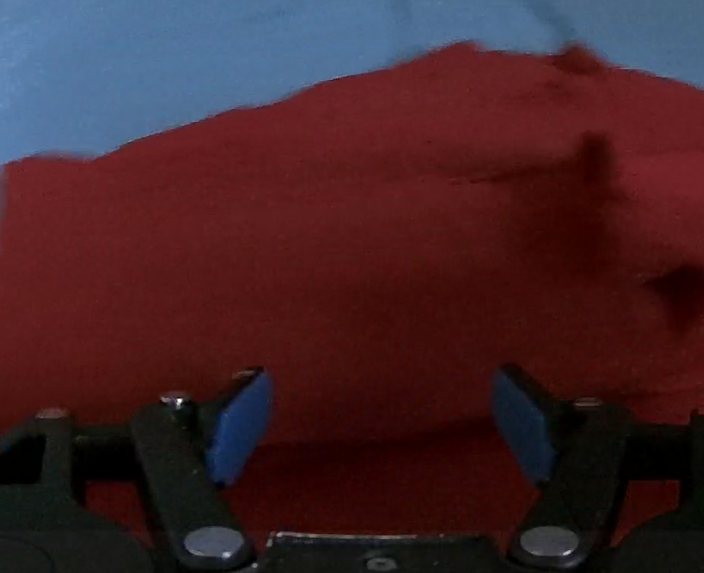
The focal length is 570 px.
The depth of the spot at (344, 205) exceeds that of the spot at (428, 429) by 0.062 m.
Taking the spot at (126, 292) as the reference, the spot at (104, 168) is farther away by 0.048 m.
Of the spot at (366, 151) and the spot at (363, 231), the more remote from the camera is the spot at (366, 151).
The depth at the spot at (523, 175) is 0.254 m.
